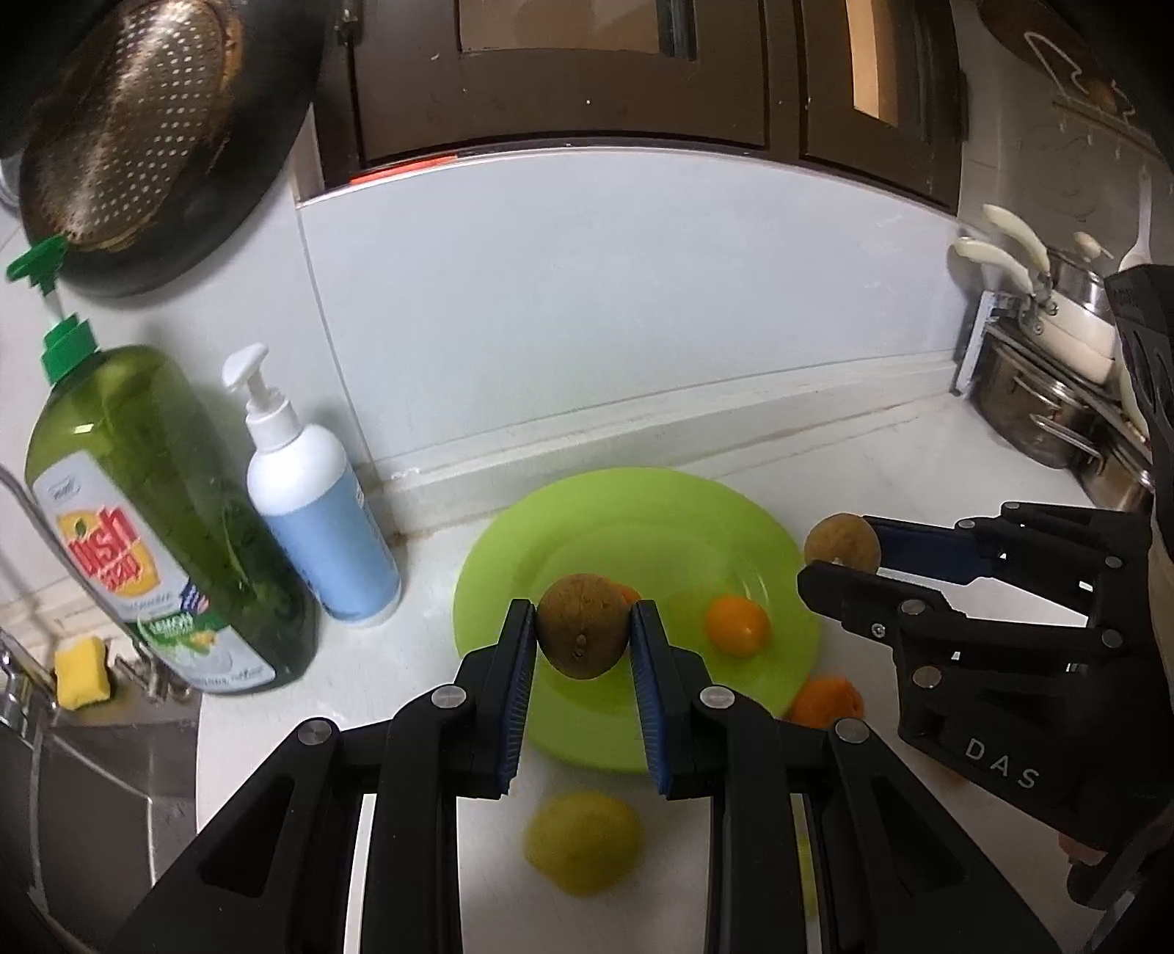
Operator: Along the camera's axes, how far is it from the brown round fruit at x=580, y=610 to the yellow fruit at x=585, y=839 in each of left/right, up/down and forward/back?
a) 0.002 m right, 0.102 m down, 0.026 m forward
b) 0.002 m right, 0.102 m up, 0.026 m forward
Robot: a
Operator: Which horizontal direction should the white pump bottle at x=303, y=485 be moved so that it is in the centre of the image, not off to one side?
a) right
b) left
Robot: a
Operator: Measured from the camera, is the green plate at x=670, y=534 farther or closer than the brown round fruit at x=580, y=610?
a) closer
b) farther
Robot: b
Operator: To reach the green dish soap bottle at x=221, y=597, which way would the brown round fruit at x=580, y=610 need to slide across the image, right or left?
a) left
b) right
Robot: a
